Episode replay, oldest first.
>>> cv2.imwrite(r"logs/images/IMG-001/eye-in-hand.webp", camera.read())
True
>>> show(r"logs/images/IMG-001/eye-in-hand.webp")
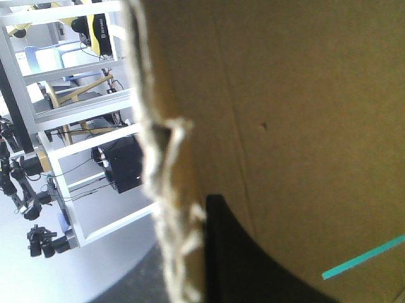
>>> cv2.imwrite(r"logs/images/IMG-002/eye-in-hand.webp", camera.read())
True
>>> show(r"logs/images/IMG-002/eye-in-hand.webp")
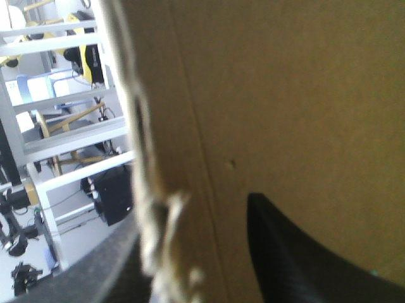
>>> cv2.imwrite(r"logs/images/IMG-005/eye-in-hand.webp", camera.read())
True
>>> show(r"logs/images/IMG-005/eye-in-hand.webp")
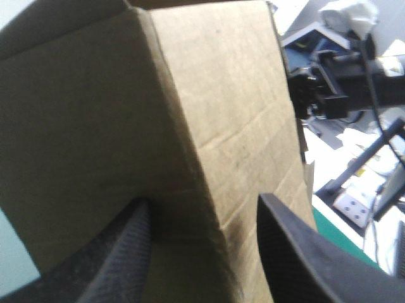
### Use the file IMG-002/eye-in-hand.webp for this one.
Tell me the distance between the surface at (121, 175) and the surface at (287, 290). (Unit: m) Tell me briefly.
Best guess: 2.32 m.

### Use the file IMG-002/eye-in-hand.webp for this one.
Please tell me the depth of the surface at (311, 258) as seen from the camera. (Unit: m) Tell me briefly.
0.07 m from the camera.

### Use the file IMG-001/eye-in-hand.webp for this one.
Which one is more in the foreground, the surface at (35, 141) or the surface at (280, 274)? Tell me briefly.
The surface at (280, 274).

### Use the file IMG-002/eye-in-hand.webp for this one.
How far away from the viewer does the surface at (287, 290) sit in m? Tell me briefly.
Close to 0.07 m.

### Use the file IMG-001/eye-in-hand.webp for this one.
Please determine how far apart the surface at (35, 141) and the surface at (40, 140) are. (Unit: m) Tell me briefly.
Roughly 0.04 m in a straight line.

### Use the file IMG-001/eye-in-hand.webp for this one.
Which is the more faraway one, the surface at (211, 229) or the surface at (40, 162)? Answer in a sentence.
That's the surface at (40, 162).

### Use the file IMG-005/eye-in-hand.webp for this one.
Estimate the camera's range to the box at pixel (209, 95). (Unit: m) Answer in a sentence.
The depth is 0.12 m.

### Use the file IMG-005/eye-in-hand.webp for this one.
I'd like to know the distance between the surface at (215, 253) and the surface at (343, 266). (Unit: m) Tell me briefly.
Around 0.05 m.

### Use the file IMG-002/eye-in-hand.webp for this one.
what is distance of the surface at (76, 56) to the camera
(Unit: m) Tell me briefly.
Roughly 3.52 m from the viewpoint.

